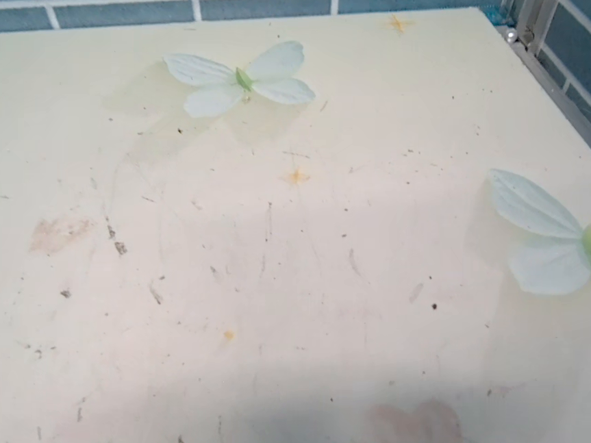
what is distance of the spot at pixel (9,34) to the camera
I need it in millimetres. That's 377 mm.
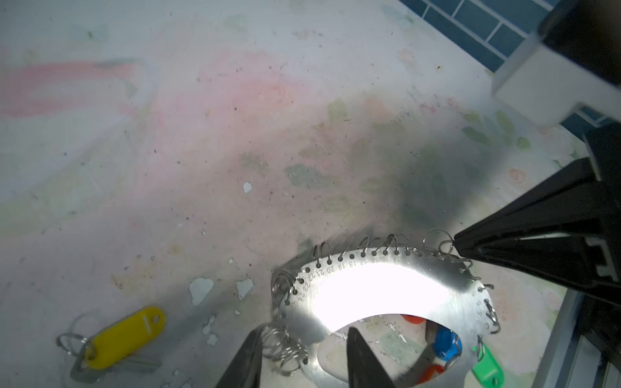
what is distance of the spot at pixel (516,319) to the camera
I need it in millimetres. That's 222 mm.
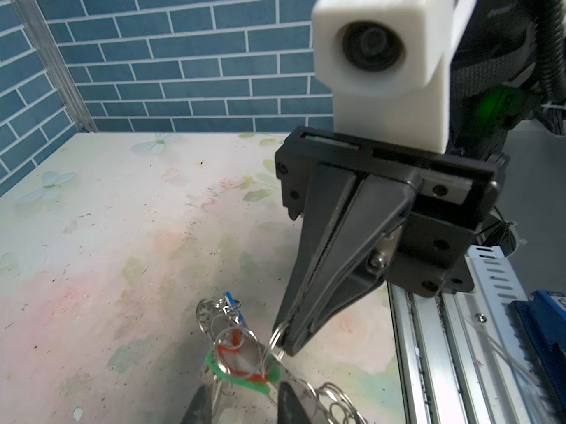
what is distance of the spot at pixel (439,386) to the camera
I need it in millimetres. That's 273 mm.
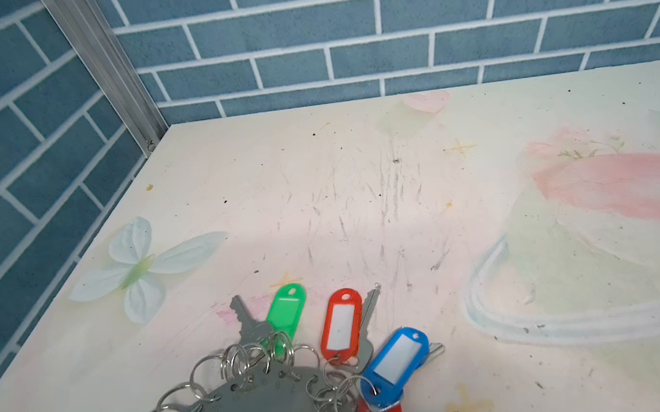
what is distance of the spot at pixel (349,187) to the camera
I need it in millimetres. That's 293 mm.
